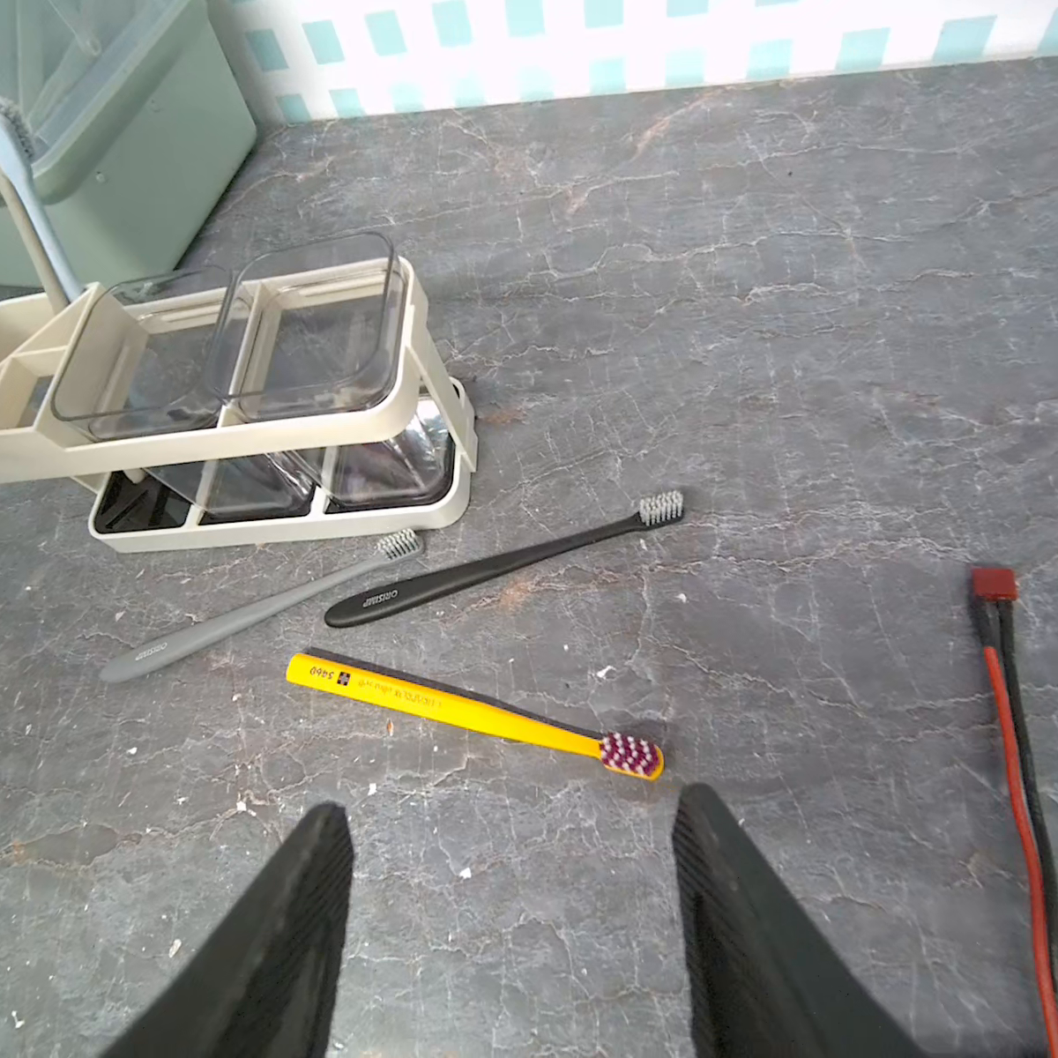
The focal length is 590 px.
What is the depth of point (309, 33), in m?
0.52
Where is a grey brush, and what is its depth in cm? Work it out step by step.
Location: (400, 545)
Opposite edges: (100, 678), (418, 537)
Size in pixels = √((418 − 100)² + (678 − 537)²) = 348 px
Physical size ≈ 18.3 cm
Distance from the camera = focal length × physical size / size in pixels = 590 × 18.3 / 348 = 31.0 cm
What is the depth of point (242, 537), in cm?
33.5
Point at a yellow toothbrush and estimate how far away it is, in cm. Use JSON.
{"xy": [629, 755], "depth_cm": 23.2}
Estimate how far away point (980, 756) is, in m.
0.22
